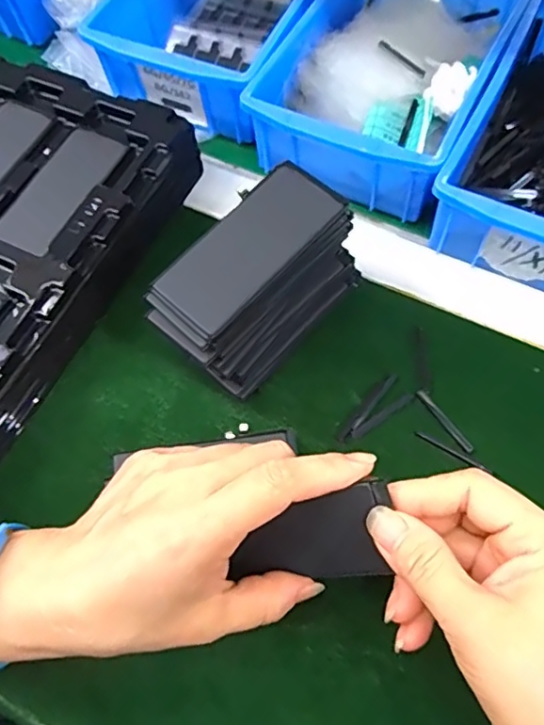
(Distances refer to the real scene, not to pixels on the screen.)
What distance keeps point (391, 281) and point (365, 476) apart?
0.536ft

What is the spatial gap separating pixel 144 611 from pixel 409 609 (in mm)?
107

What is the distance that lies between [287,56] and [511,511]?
0.317 m

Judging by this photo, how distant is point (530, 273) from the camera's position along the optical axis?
1.143 ft

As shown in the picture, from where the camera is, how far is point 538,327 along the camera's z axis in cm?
34.4

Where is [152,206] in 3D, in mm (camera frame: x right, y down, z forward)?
(-77, -100, 365)

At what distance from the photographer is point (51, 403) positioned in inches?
13.44

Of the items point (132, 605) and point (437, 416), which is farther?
point (437, 416)

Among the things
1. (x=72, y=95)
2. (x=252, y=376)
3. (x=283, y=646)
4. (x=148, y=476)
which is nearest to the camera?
(x=148, y=476)

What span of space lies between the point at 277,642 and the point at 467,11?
1.468 feet

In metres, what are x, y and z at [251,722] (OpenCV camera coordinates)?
(-0.009, 0.167, 0.263)

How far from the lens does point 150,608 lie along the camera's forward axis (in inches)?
8.62

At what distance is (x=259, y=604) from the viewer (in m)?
0.242

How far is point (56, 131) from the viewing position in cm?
38.2

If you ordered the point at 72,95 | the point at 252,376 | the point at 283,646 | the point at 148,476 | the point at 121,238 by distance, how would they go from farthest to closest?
the point at 72,95
the point at 121,238
the point at 252,376
the point at 283,646
the point at 148,476

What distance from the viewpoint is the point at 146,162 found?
359 mm

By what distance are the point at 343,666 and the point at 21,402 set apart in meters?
0.221

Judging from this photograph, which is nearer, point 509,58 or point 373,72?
point 509,58

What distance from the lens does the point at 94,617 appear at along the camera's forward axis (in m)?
0.221

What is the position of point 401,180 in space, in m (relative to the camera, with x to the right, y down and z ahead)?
(0.080, -0.113, 0.351)

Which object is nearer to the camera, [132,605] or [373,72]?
[132,605]

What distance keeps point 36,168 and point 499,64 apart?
30.3 cm

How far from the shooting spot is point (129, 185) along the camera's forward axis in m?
0.355
